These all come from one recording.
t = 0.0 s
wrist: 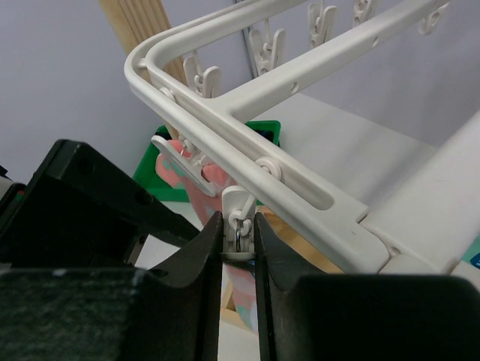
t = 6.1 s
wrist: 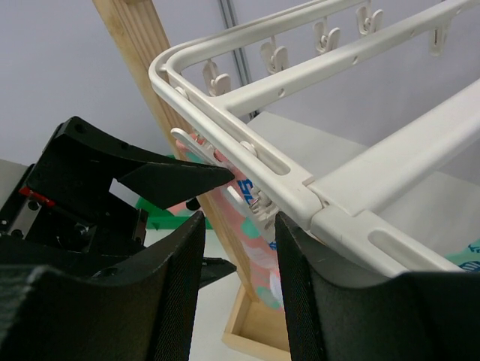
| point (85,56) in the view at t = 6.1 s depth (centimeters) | 65.8 |
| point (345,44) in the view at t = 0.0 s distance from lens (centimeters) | 17.3 |
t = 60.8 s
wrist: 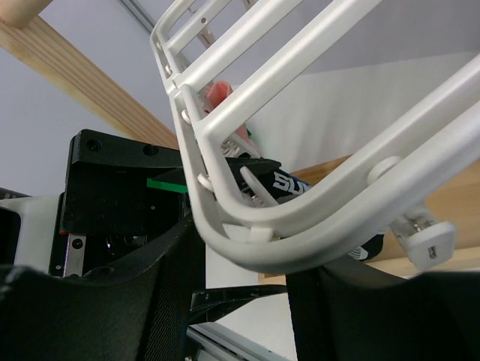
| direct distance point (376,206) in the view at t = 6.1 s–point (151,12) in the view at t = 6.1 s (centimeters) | 22.9 |
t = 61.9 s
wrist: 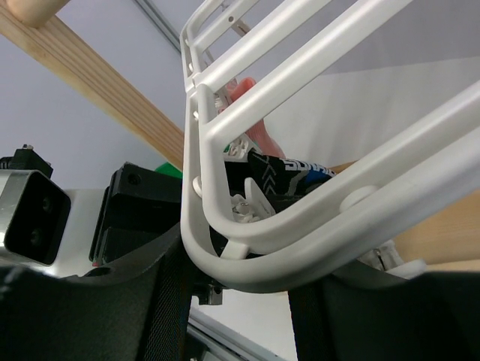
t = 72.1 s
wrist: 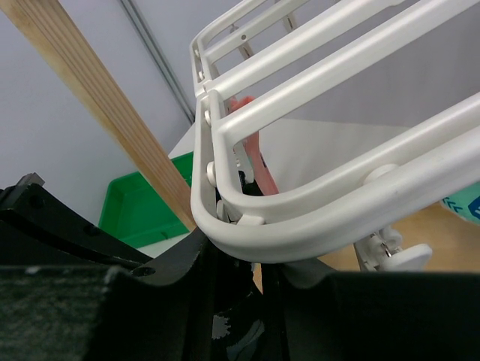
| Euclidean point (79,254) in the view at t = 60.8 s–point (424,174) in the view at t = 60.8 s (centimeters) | 18.2 |
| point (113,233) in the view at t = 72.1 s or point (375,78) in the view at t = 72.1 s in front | point (375,78) in the view at t = 72.1 s |
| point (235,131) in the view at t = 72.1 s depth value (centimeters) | 15.7 |
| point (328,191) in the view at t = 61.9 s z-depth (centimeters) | 8.6 |
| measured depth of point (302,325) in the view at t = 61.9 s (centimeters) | 9.8 |
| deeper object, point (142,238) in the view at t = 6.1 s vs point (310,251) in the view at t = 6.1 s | point (142,238) in the view at t = 6.1 s |
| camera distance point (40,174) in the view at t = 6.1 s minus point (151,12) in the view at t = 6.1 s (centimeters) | -5.3 |
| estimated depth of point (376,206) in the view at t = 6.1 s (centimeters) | 12.0 |
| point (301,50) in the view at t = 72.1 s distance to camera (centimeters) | 21.4 |
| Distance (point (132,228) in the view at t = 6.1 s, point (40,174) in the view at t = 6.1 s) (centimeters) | 7.6 |
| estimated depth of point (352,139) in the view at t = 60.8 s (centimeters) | 65.3 |
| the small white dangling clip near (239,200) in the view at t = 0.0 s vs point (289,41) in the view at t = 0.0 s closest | small white dangling clip near (239,200) in the view at t = 0.0 s |
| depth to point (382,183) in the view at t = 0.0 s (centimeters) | 65.7 |
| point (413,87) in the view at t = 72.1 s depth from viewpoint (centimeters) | 62.8 |
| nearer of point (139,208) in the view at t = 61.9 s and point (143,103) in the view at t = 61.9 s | point (139,208) in the view at t = 61.9 s |
